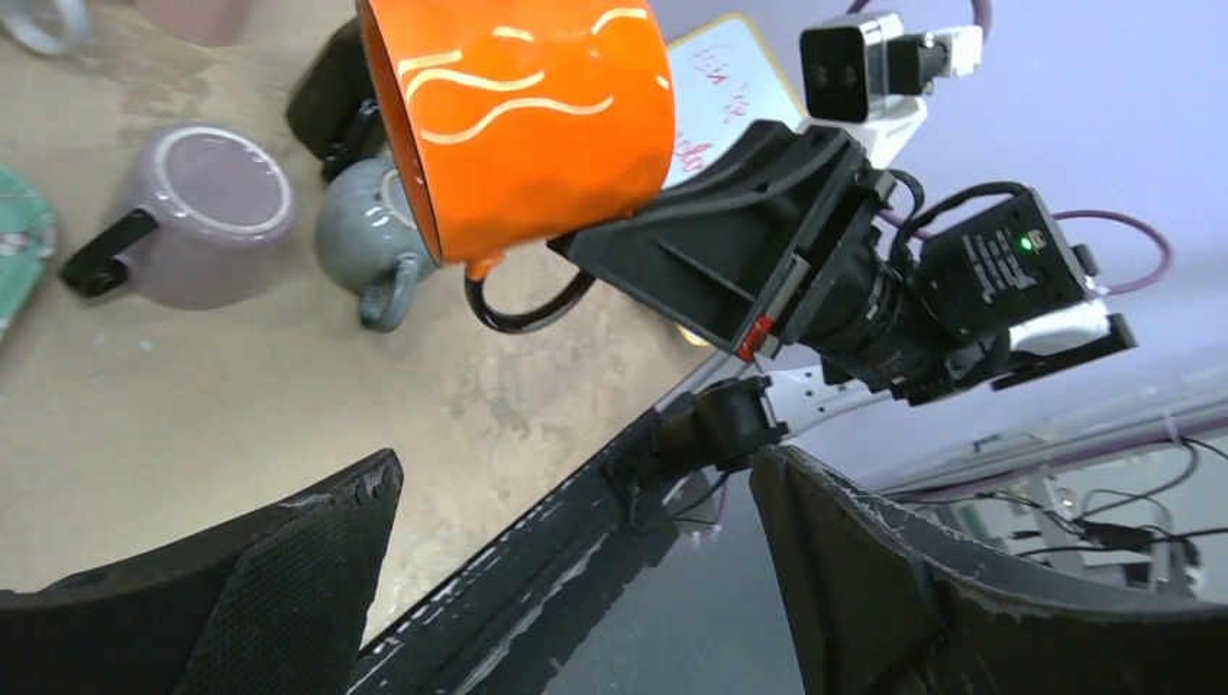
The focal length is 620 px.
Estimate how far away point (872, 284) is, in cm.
28.7
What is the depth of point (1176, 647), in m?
0.045
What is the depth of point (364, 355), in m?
0.477
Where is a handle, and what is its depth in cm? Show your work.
Pixel: (91, 274)
Opposite edges: (73, 289), (157, 222)
Size in the image = sqrt((157 - 73)**2 + (289 - 222)**2) = 107 px
Actual size ~ 5.9 cm
Distance = focal length * actual size / size in the image = 620 * 5.9 / 107 = 34.2 cm
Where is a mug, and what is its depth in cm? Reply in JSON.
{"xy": [202, 216], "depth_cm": 33.9}
